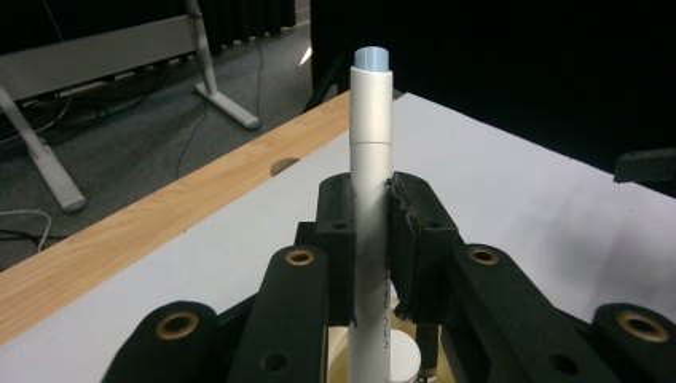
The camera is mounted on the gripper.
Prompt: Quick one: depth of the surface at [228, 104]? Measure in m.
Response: 1.672 metres.

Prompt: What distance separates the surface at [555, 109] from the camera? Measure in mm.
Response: 722 millimetres.

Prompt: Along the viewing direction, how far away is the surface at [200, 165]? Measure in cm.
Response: 141.1 centimetres.

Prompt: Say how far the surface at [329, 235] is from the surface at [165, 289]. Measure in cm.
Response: 27.5 centimetres.

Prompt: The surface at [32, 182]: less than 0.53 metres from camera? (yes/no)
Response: No.

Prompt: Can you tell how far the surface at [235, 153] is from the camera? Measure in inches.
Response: 18.5 inches.

